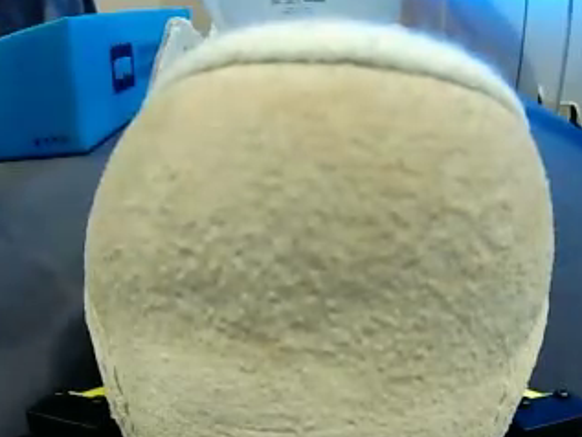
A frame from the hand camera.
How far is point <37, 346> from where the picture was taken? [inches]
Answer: 5.7 in
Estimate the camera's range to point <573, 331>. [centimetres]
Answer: 14.4 cm
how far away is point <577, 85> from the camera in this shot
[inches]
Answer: 67.2 in
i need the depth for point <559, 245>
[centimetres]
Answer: 20.8 cm
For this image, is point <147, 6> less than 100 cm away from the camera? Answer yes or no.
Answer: No
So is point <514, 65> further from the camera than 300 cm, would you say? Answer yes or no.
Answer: No
